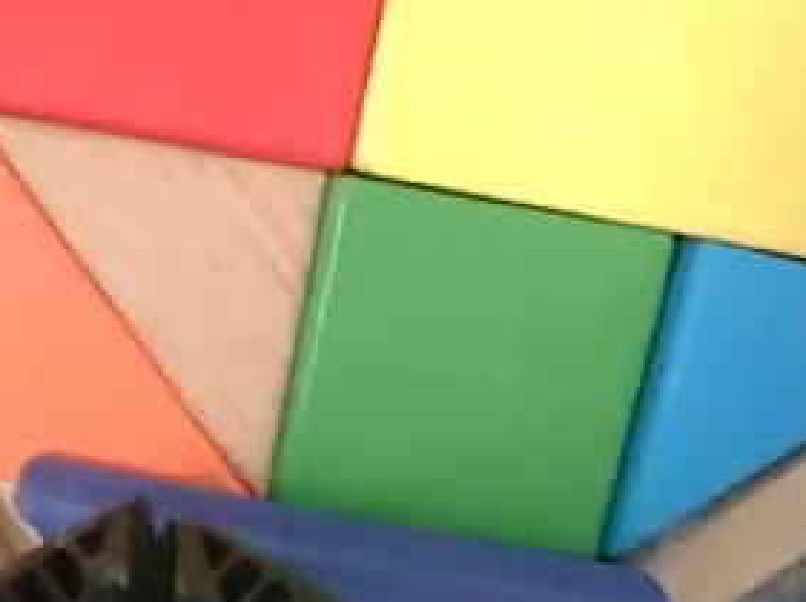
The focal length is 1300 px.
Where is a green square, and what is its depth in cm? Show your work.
Pixel: (477, 333)
Edges: (302, 334), (635, 398)
Size in pixels = √((635 − 302)² + (398 − 334)²) = 339 px
Physical size ≈ 3.5 cm
Distance from the camera = focal length × physical size / size in pixels = 1300 × 3.5 / 339 = 13.4 cm
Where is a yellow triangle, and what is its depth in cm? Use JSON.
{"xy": [623, 38], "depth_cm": 12.8}
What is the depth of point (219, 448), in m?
0.132
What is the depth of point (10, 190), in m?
0.126
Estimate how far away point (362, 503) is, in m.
0.134
